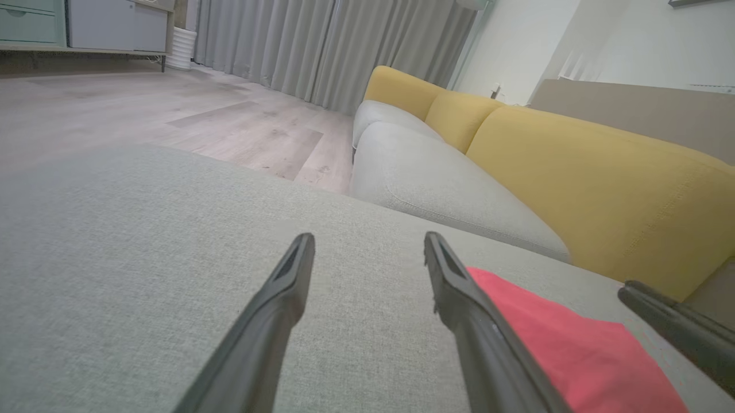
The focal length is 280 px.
[INFO] camera-nearest of the surface at column 633, row 36 and the surface at column 577, row 327: the surface at column 577, row 327
[INFO] camera-nearest of the surface at column 621, row 257 and the surface at column 176, row 277: the surface at column 176, row 277
[INFO] camera-nearest of the surface at column 360, row 79 and the garment at column 574, row 355: the garment at column 574, row 355
[INFO] the surface at column 146, row 23 camera depth: 195.4 centimeters
[INFO] the surface at column 208, row 100 depth (from camera): 202.1 centimeters
